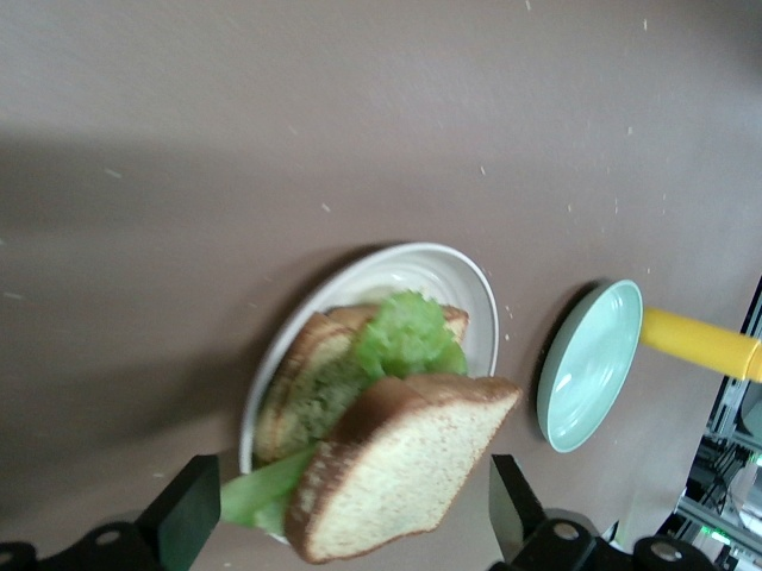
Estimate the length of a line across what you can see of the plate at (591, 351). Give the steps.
Physical span ≈ 19.3 cm
Edge pixels: (554, 448), (620, 281)
Span in the image = √((620 − 554)² + (448 − 281)²) = 180 px
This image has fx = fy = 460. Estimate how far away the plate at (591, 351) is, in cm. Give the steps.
Depth = focal length × physical span / span in the image = 460 × 19.3 / 180 = 49.3 cm
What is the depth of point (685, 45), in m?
0.47
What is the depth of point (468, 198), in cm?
31.4
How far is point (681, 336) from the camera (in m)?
0.54
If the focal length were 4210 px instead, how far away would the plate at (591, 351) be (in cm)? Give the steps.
Depth = focal length × physical span / span in the image = 4210 × 19.3 / 180 = 451.4 cm
